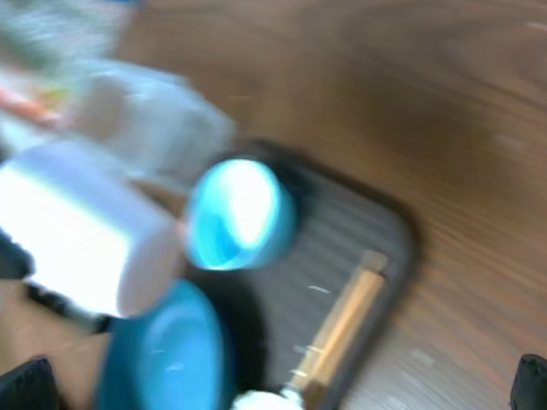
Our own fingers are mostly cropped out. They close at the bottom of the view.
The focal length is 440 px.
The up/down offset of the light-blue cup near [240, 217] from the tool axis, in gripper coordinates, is 12.5 cm down.
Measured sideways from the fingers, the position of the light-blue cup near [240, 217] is 5.9 cm to the left.
